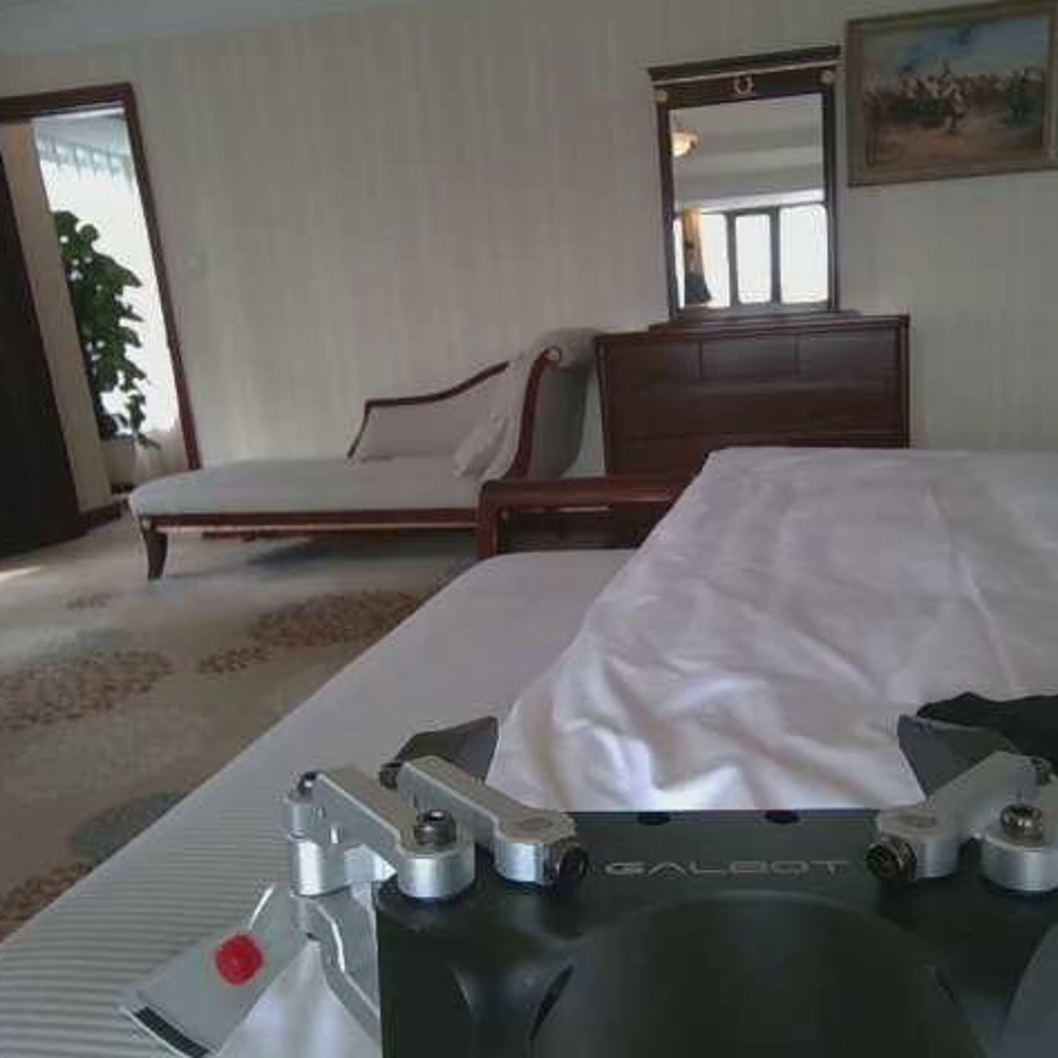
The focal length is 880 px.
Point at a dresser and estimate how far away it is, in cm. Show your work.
Location: (690, 388)
Opposite edges: (601, 398), (905, 388)
Apparent span = sqrt((905 - 601)^2 + (398 - 388)^2) = 304 px
Actual span ≈ 112.4 cm
Depth = focal length * actual span / apparent span = 880 * 112.4 / 304 = 325.4 cm
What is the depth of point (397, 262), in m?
3.848
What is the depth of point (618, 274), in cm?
371.1
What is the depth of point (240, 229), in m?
3.925
